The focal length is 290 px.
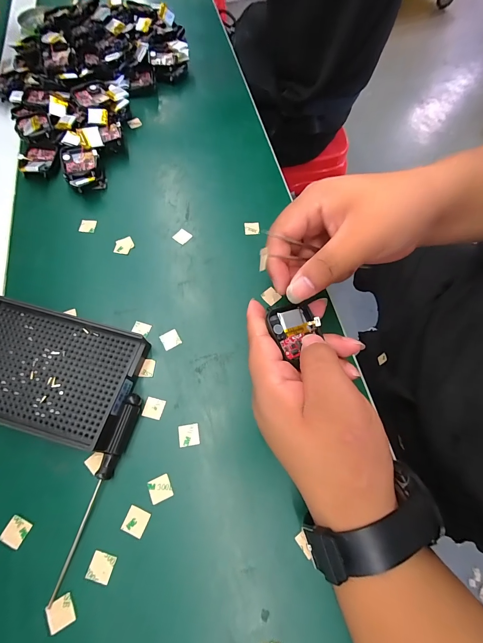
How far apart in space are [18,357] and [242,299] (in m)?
0.19

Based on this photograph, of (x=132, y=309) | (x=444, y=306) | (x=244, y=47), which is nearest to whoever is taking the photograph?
(x=132, y=309)

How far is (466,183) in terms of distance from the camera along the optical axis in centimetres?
20.9

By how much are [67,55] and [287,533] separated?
55.8cm

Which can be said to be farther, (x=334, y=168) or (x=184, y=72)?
(x=334, y=168)

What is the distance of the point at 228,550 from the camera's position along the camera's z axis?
200 mm

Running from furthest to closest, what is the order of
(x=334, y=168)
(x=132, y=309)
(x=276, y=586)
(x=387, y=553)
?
1. (x=334, y=168)
2. (x=132, y=309)
3. (x=276, y=586)
4. (x=387, y=553)

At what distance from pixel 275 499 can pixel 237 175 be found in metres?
0.33

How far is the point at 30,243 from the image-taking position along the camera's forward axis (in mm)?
298

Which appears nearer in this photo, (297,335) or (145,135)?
(297,335)

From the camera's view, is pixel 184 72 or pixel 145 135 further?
pixel 184 72

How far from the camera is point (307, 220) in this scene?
0.21 metres

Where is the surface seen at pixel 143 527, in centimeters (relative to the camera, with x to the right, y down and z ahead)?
(-6.7, 14.2, 20.0)

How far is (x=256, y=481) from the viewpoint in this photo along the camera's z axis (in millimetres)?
218

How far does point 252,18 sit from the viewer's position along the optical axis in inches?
23.60

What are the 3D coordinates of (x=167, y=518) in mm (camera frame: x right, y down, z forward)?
(-51, 138, 204)

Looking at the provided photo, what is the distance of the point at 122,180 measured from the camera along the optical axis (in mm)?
334

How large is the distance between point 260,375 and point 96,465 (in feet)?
0.46

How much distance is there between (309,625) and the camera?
0.604ft

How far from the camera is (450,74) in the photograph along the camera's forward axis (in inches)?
66.22

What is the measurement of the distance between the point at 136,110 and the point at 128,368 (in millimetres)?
355

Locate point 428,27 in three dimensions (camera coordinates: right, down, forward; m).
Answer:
(1.201, -1.896, 1.882)

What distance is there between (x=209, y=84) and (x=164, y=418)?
45.2 cm
